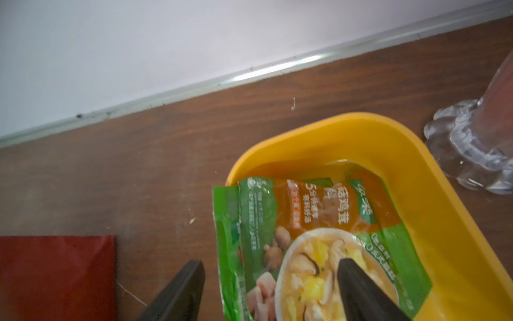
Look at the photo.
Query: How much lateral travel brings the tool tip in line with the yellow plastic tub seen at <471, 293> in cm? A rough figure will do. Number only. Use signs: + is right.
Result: 14
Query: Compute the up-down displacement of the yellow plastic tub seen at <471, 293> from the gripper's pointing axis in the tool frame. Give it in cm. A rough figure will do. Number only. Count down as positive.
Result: 4
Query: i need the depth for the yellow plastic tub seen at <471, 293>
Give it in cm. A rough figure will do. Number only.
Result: 12
